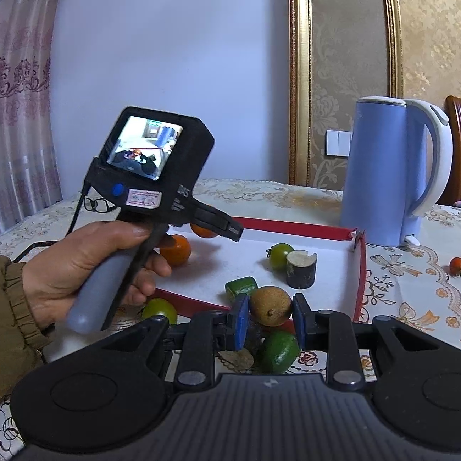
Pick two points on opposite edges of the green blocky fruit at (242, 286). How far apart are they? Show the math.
True span ≈ 3.2 cm
Edge pixels: (226, 292), (256, 282)
Apparent span = √((256 − 226)² + (292 − 282)²) = 32 px
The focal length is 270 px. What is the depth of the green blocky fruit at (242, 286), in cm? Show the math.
Depth = focal length × true span / apparent span = 270 × 3.2 / 32 = 27.0 cm
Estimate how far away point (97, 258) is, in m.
0.165
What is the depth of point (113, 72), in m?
0.866
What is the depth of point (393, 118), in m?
0.324
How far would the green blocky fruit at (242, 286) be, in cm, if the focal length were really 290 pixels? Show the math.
Depth = focal length × true span / apparent span = 290 × 3.2 / 32 = 29.0 cm
